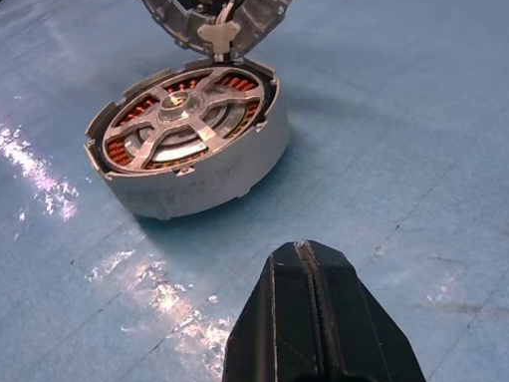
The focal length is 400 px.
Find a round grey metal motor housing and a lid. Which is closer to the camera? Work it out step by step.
Round grey metal motor housing: pixel (194, 135), depth ≈ 17.4 cm
Lid: pixel (216, 13), depth ≈ 19.5 cm
Comparison: 17.4 < 19.5
Closer to the camera: round grey metal motor housing
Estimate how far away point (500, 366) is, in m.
0.11
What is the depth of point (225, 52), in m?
0.20
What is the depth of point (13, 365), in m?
0.15
